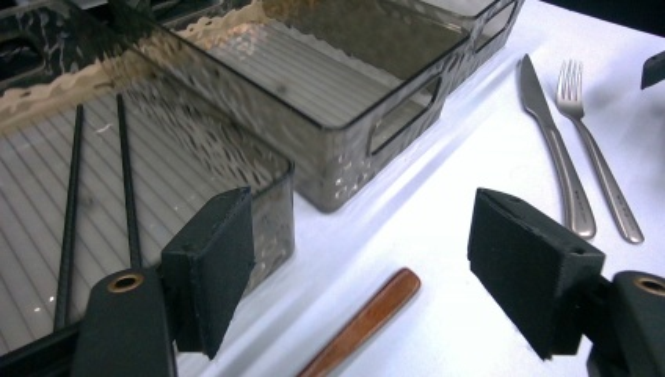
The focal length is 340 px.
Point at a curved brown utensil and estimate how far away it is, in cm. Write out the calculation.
Position in the image: (397, 291)
Edges: (351, 318), (369, 336)
Apparent size = √((369 − 351)² + (336 − 318)²) = 25 px
Physical size ≈ 1.3 cm
Distance from the camera = focal length × physical size ÷ apparent size = 340 × 1.3 ÷ 25 = 17.7 cm
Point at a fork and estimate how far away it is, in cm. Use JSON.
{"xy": [568, 90], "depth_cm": 31.9}
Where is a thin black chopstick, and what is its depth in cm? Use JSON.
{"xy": [63, 294], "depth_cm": 18.9}
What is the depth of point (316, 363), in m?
0.170
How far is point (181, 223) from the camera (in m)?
0.222
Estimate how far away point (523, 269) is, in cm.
7.4
